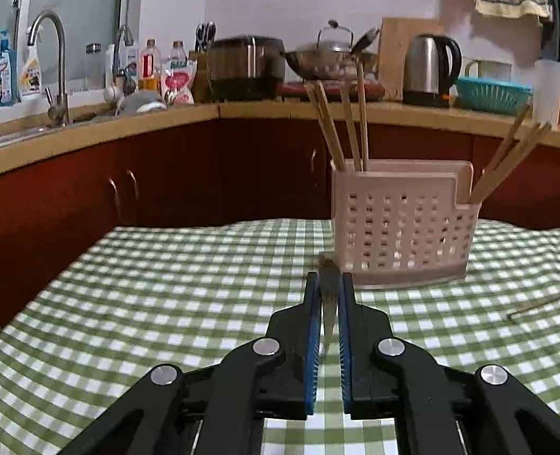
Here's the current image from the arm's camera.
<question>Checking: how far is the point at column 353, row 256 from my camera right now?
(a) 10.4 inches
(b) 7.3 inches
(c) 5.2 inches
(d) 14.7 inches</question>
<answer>d</answer>
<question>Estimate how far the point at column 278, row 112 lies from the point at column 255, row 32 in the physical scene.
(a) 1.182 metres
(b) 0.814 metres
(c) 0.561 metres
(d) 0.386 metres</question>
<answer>b</answer>
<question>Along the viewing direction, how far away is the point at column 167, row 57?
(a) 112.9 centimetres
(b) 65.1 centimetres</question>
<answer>a</answer>
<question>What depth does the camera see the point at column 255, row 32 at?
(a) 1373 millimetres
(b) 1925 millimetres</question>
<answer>a</answer>
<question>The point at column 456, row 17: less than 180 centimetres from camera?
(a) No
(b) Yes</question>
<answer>b</answer>
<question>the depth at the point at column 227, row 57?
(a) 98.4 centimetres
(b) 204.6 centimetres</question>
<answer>a</answer>
